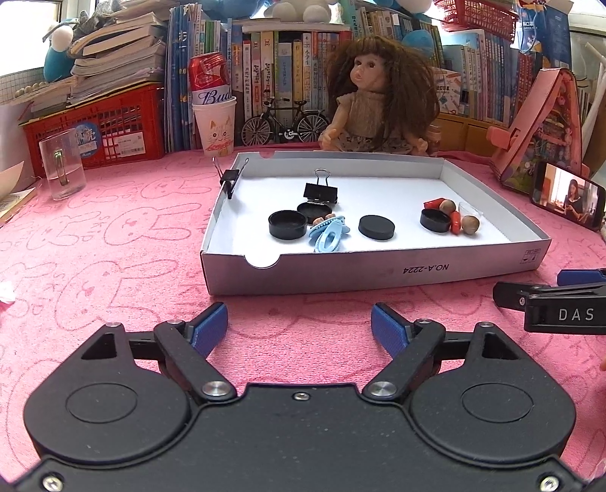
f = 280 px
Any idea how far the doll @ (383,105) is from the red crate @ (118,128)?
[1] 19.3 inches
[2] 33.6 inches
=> 1
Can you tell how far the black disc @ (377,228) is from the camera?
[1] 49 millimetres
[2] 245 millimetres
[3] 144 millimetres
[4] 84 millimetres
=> 2
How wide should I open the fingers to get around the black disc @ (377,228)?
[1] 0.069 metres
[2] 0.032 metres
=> 2
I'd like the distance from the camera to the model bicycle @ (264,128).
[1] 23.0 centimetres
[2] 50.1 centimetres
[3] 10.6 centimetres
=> 2
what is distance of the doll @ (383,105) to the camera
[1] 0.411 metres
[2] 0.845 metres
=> 1
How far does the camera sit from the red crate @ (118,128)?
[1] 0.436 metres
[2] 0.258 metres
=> 1
